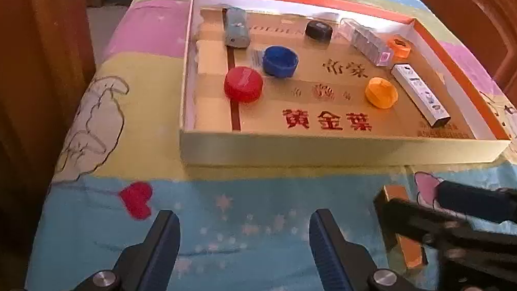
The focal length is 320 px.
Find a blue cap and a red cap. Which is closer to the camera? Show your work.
Blue cap: pixel (279, 62), depth: about 26.3 cm
Red cap: pixel (242, 83), depth: about 23.8 cm
Comparison: 23.8 < 26.3
Answer: red cap
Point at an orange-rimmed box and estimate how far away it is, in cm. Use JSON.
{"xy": [314, 117], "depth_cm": 24.5}
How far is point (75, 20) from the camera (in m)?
0.198
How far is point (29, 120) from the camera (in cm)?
16.2
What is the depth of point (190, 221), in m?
0.172
